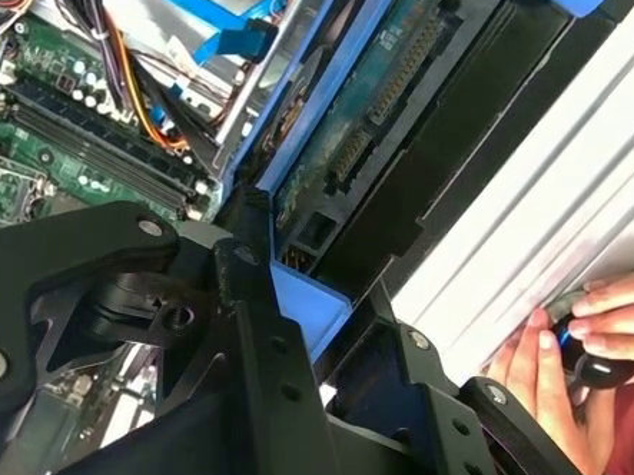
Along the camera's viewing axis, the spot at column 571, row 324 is 444 millimetres out.
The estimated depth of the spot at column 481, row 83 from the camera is 111 millimetres.
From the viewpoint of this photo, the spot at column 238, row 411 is 75 millimetres away.
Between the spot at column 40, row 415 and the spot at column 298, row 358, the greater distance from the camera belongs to the spot at column 40, row 415.
